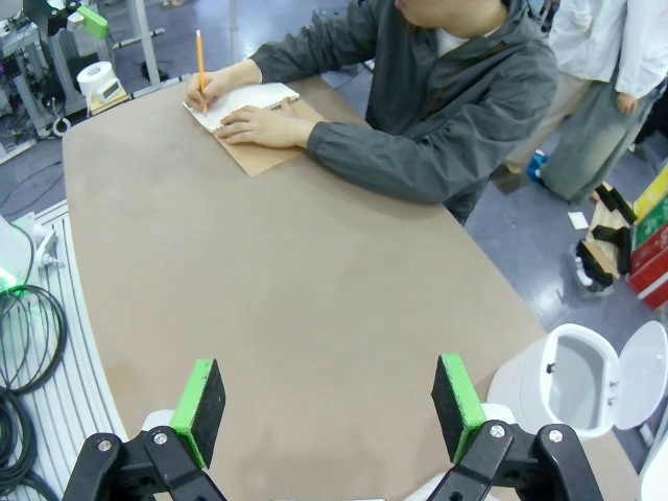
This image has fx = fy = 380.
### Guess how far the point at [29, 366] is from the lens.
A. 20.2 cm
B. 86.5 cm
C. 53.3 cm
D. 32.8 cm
C.

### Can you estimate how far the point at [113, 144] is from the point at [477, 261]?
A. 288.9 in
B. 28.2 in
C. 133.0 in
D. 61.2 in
B.

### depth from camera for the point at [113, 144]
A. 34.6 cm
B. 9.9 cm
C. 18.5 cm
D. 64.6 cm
D.

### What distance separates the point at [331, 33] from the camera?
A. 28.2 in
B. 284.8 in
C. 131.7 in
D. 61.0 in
A.

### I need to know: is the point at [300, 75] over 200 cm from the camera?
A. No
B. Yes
A.

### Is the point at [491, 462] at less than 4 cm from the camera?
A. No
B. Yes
A.

